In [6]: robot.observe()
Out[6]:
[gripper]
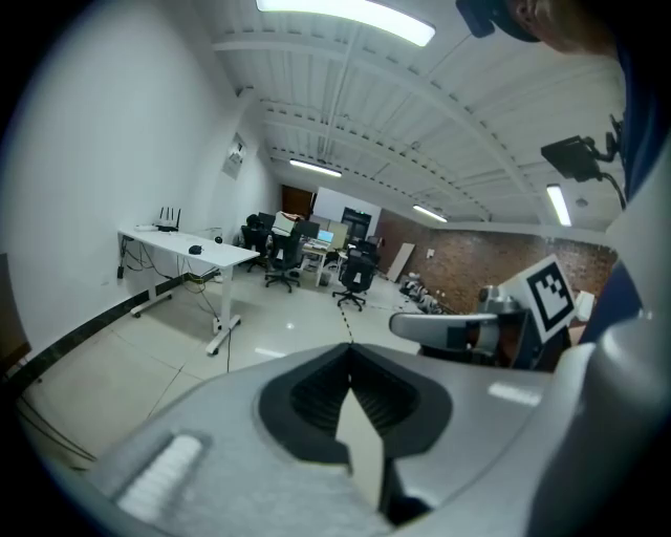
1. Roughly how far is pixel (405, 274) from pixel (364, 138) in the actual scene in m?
around 5.16 metres
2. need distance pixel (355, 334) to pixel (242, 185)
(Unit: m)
around 2.92 metres
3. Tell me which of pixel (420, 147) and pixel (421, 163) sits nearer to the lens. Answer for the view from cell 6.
pixel (420, 147)
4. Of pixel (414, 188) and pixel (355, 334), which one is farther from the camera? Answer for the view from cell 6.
pixel (414, 188)
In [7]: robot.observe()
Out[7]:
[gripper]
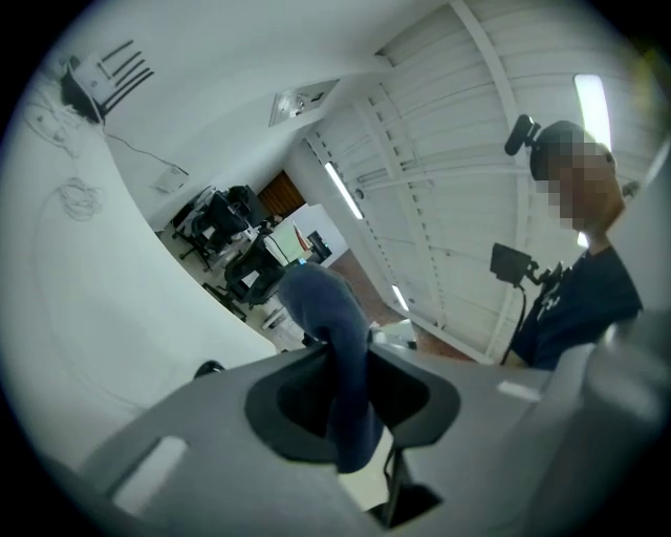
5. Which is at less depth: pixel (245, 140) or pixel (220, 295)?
pixel (245, 140)
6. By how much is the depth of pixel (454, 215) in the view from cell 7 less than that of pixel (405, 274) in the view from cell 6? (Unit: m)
4.42 metres
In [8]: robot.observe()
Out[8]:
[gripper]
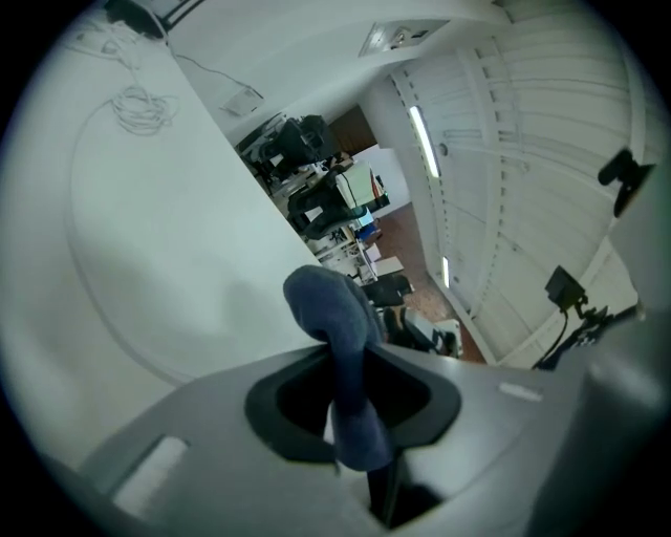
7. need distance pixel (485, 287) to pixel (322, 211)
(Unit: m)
around 3.67 metres
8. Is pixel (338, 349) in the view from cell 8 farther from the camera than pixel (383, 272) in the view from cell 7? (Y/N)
N
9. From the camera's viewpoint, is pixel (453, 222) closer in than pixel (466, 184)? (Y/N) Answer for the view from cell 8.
N
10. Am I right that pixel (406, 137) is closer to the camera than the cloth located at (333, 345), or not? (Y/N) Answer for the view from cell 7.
N
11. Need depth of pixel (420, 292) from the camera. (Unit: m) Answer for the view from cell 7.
around 3.93 metres
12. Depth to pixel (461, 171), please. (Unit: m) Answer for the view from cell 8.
around 2.02 metres
